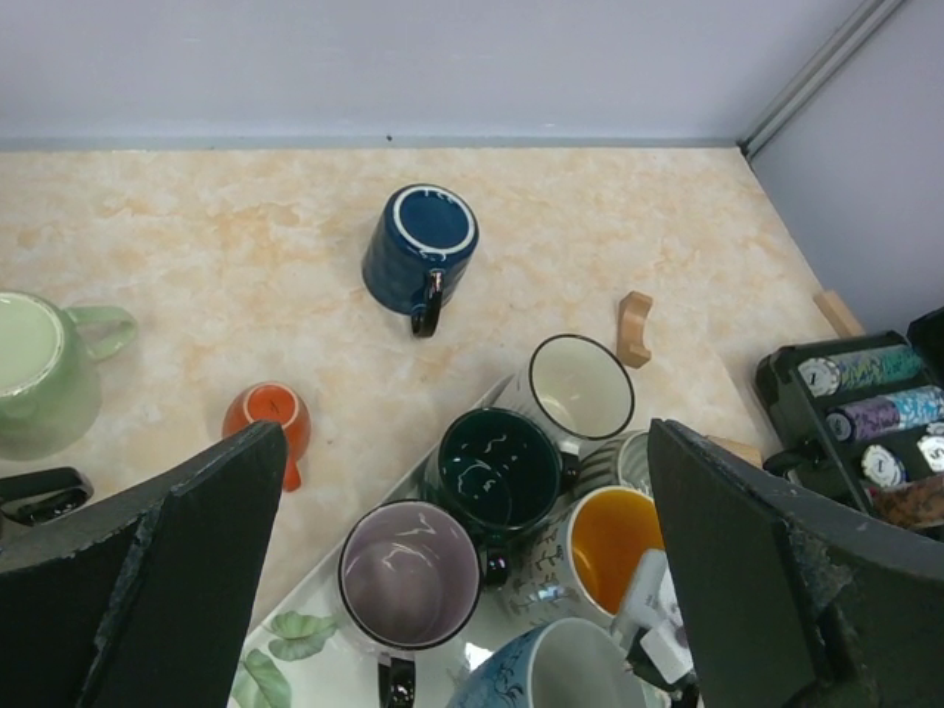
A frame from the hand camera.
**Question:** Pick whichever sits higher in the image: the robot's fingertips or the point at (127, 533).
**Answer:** In the image, the robot's fingertips appear higher than the point at (127, 533).

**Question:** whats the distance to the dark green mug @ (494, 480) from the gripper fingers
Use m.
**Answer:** I'd put it at 0.354 m.

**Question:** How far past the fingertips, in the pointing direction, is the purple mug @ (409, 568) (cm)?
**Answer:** 9.5 cm or so.

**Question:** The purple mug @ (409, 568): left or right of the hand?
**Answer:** From what I can see, left.

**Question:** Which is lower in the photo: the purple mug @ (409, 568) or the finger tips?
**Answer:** In the photo, the purple mug @ (409, 568) appears lower than the finger tips.

